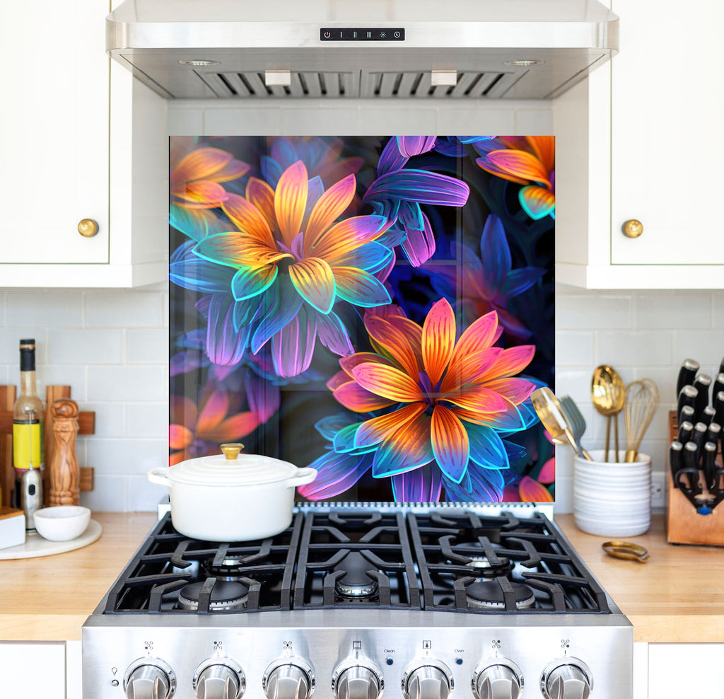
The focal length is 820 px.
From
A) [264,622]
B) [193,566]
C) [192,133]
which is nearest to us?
[264,622]

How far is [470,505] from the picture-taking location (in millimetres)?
2125

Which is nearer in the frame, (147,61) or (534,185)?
(147,61)

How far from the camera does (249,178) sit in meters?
2.11

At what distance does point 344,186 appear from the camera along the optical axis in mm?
2105

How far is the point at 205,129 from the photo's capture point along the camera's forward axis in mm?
2104

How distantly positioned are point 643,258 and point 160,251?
3.77ft

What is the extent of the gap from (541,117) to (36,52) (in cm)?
120

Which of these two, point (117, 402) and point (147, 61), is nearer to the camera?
point (147, 61)

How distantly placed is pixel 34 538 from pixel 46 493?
0.24 metres

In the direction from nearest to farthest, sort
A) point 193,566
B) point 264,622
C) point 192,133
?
1. point 264,622
2. point 193,566
3. point 192,133

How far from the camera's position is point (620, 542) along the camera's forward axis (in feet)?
6.16

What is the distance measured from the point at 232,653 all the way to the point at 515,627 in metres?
0.51

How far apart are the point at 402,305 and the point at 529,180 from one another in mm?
457

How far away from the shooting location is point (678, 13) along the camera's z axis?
1.71 m

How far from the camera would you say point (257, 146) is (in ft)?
6.89

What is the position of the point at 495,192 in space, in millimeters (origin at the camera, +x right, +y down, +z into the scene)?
(344, -402, 2111)

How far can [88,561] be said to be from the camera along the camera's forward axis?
1.79m

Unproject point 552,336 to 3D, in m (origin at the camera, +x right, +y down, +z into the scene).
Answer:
(0.50, -0.03, 2.15)

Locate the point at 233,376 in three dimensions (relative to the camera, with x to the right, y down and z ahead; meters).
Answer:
(-0.33, 0.07, 2.14)

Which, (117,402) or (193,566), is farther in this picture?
(117,402)

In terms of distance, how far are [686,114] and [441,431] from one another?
95 cm

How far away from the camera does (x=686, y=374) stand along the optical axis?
6.42 feet
